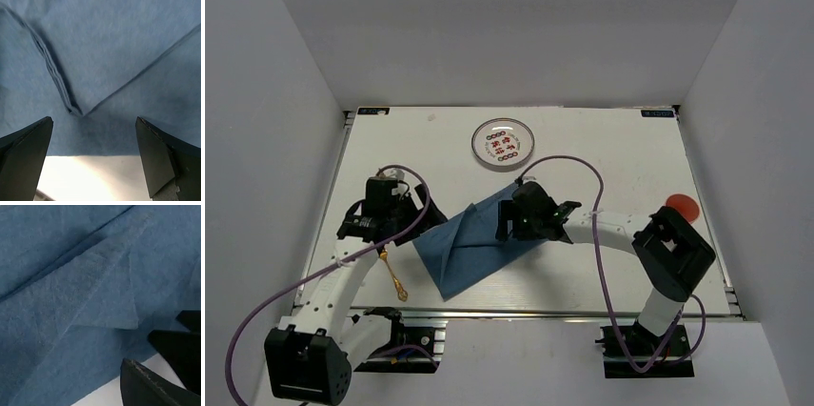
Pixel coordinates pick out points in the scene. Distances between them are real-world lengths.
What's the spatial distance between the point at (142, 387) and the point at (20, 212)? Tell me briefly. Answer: Straight line: 6.9 inches.
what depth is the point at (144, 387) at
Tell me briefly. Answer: It's about 4.5 inches away.
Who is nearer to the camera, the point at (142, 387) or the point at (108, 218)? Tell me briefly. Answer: The point at (142, 387) is closer.
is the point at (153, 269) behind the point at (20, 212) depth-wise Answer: Yes.
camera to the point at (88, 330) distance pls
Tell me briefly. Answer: I'd estimate 12.3 inches.
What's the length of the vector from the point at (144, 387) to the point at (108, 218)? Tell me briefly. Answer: I'd say 8.1 inches.
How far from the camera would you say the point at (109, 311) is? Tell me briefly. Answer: Close to 12.4 inches.
